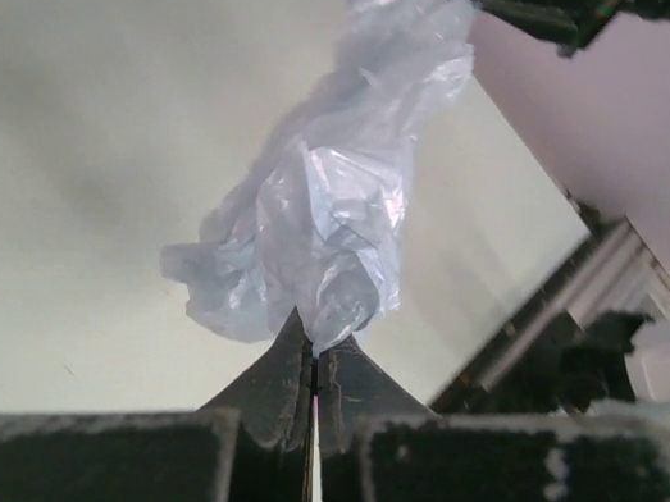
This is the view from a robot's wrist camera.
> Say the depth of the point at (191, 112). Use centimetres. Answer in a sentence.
The camera is separated from the point at (191, 112) by 57.5 centimetres.
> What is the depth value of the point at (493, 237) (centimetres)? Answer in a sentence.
From the lens, the point at (493, 237) is about 69.9 centimetres away.
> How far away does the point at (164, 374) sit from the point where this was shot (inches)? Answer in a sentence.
The distance between the lens and the point at (164, 374) is 19.0 inches.
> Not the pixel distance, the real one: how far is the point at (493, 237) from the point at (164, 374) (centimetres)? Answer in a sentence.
A straight line from the point at (493, 237) to the point at (164, 374) would be 43.1 centimetres long.
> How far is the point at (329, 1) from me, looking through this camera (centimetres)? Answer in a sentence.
The point at (329, 1) has a depth from the camera of 71.0 centimetres.
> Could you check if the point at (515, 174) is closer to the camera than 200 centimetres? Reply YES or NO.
YES.
